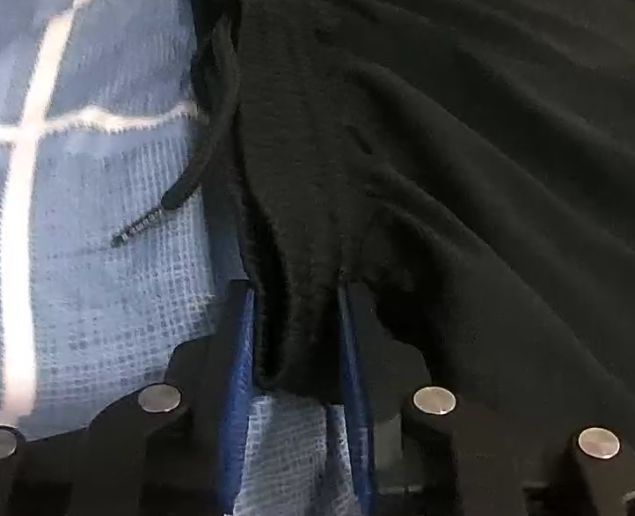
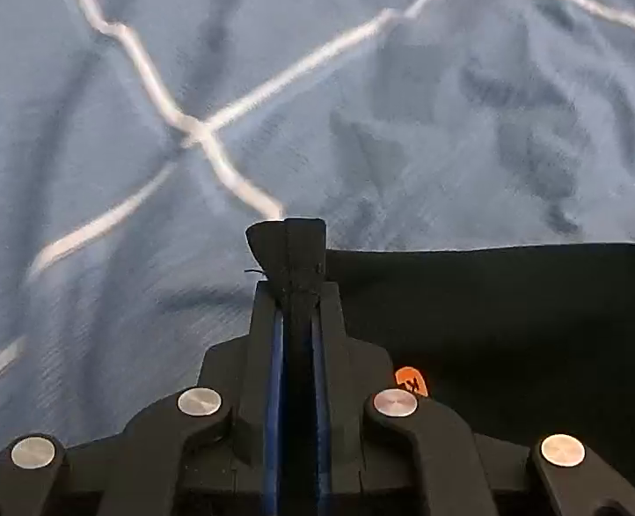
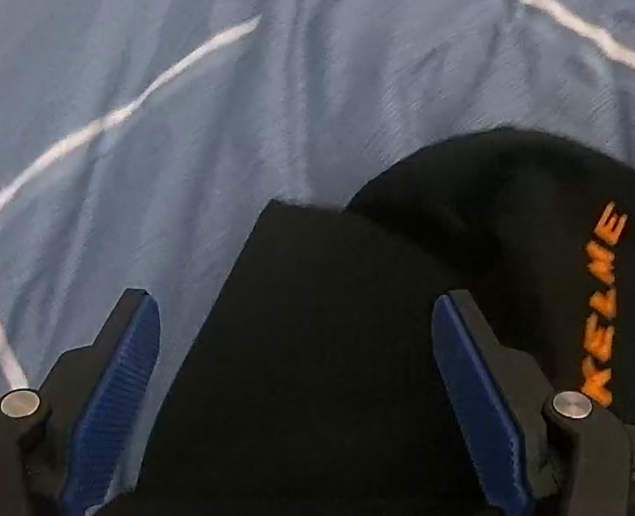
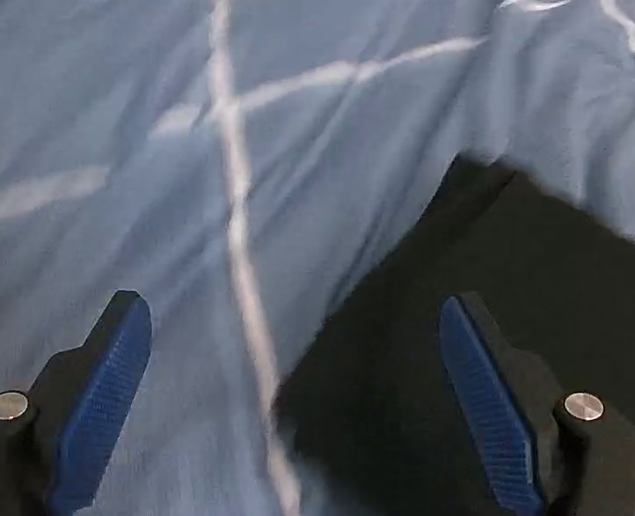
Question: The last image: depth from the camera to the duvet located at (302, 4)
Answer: 0.344 m

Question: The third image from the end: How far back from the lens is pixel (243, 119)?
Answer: 0.261 m

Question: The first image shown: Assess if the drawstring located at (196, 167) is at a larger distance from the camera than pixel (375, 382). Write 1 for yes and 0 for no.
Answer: 1

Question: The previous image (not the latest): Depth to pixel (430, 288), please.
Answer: 0.159 m

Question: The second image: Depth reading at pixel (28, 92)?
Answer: 0.231 m

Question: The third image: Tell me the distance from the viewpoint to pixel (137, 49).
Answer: 0.249 m

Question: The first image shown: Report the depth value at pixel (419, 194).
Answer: 0.145 m

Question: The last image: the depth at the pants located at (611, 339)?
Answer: 0.189 m

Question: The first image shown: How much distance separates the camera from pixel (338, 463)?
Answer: 0.123 m

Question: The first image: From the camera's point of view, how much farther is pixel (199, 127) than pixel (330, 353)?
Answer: 0.036 m

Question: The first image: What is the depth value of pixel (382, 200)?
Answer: 0.144 m

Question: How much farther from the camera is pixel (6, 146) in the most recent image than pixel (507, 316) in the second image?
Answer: 0.170 m

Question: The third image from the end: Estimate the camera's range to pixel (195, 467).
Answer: 0.075 m

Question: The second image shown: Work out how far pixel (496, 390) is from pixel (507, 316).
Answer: 0.023 m

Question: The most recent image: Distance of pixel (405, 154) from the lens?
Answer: 0.287 m

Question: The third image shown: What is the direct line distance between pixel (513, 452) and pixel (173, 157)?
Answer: 0.193 m

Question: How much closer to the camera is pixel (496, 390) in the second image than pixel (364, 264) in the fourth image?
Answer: 0.112 m

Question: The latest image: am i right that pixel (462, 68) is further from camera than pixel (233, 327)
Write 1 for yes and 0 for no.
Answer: 1

